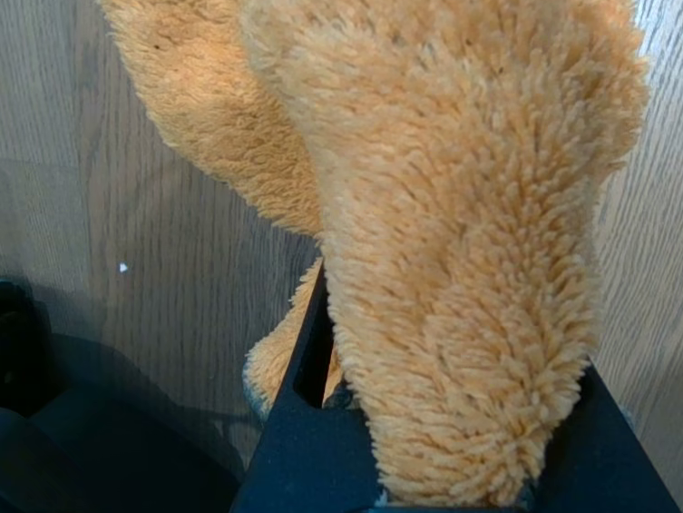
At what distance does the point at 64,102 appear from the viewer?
45.2 centimetres

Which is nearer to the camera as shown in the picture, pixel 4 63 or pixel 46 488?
pixel 46 488

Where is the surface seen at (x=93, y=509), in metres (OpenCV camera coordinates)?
(-0.147, 0.150, 0.355)

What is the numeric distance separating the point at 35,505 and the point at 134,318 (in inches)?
8.34

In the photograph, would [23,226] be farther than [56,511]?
Yes

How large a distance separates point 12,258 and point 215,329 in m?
0.18

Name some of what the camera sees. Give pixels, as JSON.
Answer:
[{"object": "fluffy mustard-tan cloth", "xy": [463, 192]}]

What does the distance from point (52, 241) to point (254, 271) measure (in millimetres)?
173

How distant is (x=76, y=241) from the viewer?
19.65 inches

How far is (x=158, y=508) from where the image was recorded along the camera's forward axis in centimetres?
42.4

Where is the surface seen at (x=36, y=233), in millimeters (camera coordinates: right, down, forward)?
(-255, -20, 500)

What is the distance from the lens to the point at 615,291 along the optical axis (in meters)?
0.47

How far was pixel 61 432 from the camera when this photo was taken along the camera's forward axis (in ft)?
1.41

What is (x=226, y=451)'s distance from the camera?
570 mm

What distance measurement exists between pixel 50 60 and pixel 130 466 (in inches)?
12.12

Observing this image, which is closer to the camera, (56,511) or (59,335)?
(56,511)

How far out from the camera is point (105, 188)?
477mm

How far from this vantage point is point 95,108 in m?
0.45
